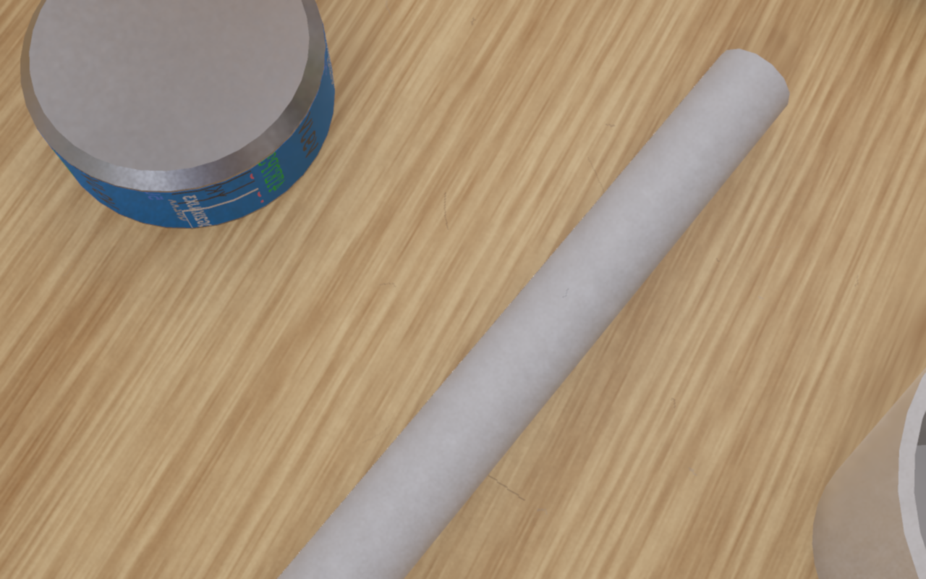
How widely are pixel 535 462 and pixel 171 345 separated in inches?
4.26

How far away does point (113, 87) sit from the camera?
29.2 cm

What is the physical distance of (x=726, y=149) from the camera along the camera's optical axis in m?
0.30

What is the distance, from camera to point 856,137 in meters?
0.33

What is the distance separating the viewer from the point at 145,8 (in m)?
0.30

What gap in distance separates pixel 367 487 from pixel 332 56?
14.0cm

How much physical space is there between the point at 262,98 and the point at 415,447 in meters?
0.10

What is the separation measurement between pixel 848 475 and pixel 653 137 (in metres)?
0.11

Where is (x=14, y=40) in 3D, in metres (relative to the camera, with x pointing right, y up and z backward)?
(-0.141, 0.078, -0.336)

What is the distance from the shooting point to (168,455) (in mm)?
295

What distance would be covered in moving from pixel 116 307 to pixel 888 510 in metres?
0.21

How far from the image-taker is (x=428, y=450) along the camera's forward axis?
0.27 metres

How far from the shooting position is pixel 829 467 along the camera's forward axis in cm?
29.6

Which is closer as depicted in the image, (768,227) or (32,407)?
(32,407)

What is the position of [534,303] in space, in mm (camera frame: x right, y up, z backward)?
(19, -4, -285)

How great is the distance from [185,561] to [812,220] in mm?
204

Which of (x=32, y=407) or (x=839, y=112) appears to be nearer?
(x=32, y=407)

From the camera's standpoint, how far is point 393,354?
30.5 centimetres

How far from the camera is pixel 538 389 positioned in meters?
0.28

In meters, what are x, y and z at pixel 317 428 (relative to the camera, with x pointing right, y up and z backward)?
(-0.040, -0.039, -0.298)
